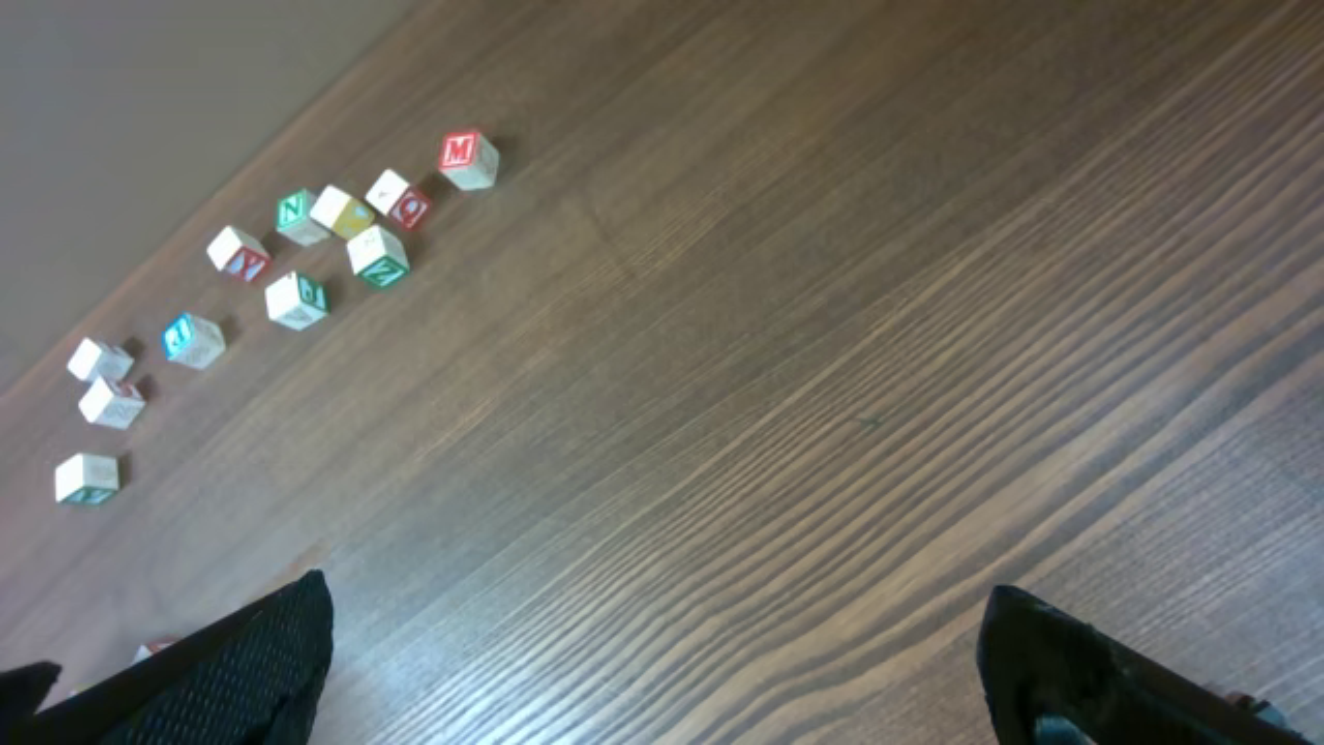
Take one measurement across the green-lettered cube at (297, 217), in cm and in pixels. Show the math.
True span ≈ 4.2 cm
Edges: (288, 195), (309, 244)
Apparent span = √((309 − 288)² + (244 − 195)²) = 53 px
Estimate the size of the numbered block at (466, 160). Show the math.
True span ≈ 4.2 cm
Edges: (439, 160), (497, 160)
Apparent span = 497 − 439 = 58 px
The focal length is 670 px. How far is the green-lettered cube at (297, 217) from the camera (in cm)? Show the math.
Distance from the camera = focal length × true span ÷ apparent span = 670 × 4.2 ÷ 53 = 53.1 cm
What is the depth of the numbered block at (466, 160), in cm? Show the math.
Distance from the camera = focal length × true span ÷ apparent span = 670 × 4.2 ÷ 58 = 48.5 cm
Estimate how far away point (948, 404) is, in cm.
36.0
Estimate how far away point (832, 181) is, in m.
0.421
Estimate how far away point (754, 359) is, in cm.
40.4
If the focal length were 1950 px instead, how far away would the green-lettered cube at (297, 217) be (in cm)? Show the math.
Distance from the camera = focal length × true span ÷ apparent span = 1950 × 4.2 ÷ 53 = 154.5 cm
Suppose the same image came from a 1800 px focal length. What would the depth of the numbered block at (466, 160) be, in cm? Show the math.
Distance from the camera = focal length × true span ÷ apparent span = 1800 × 4.2 ÷ 58 = 130.3 cm
